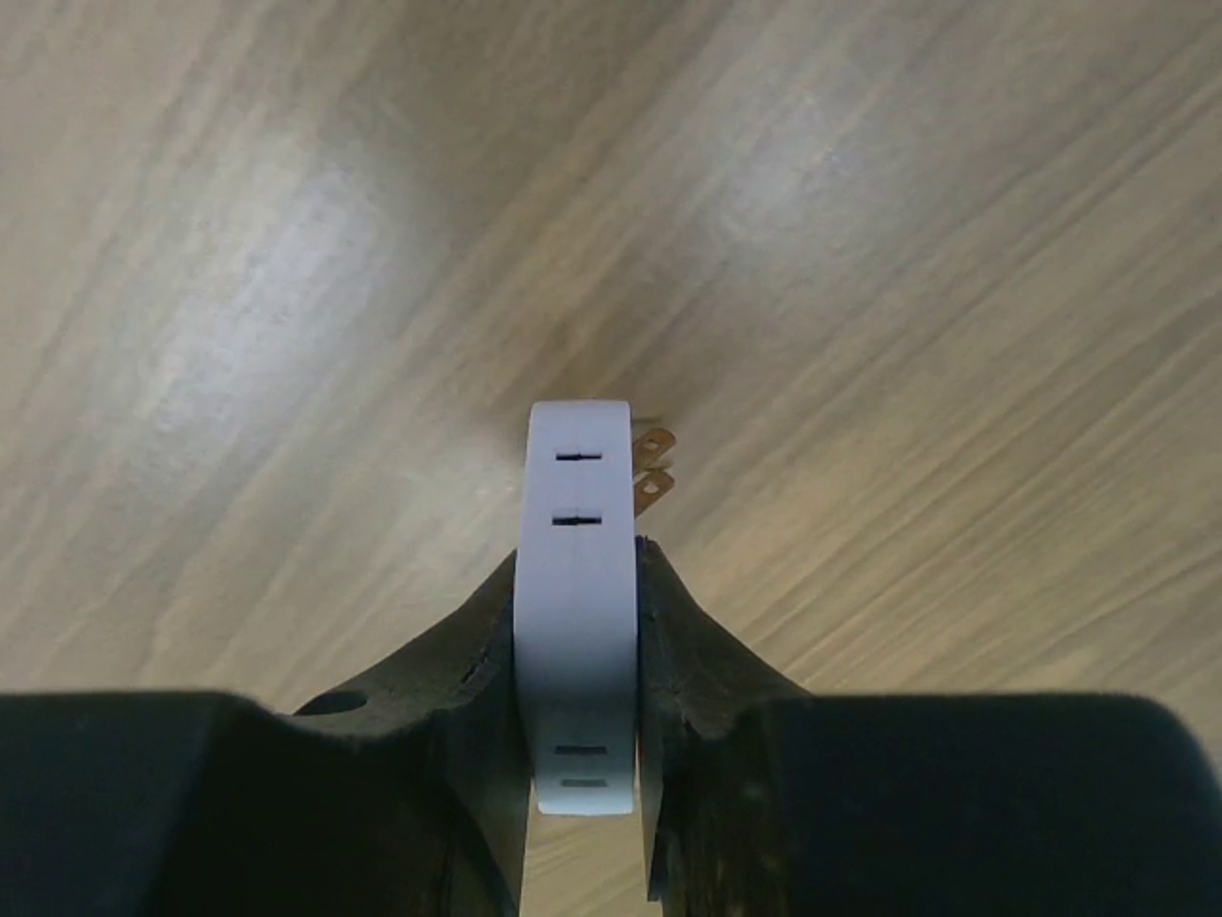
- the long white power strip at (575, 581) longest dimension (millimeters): 71
